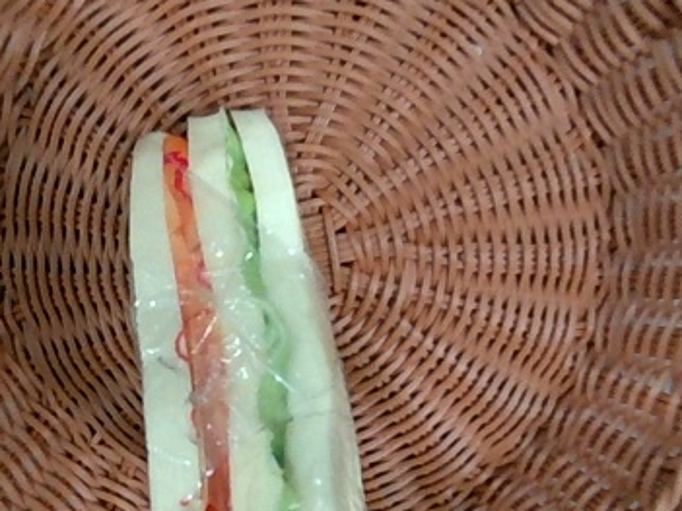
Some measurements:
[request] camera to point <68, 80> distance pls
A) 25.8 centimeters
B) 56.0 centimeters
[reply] A) 25.8 centimeters
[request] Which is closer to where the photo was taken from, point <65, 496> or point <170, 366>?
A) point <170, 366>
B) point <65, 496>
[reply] A) point <170, 366>
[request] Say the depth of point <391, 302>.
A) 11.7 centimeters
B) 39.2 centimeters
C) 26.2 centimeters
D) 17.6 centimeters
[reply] C) 26.2 centimeters
